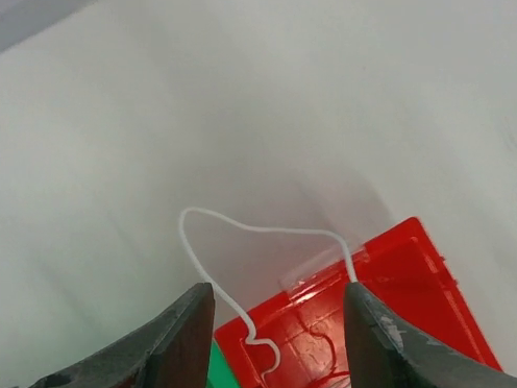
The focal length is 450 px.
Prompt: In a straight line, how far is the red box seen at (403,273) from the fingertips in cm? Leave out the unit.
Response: 11.6

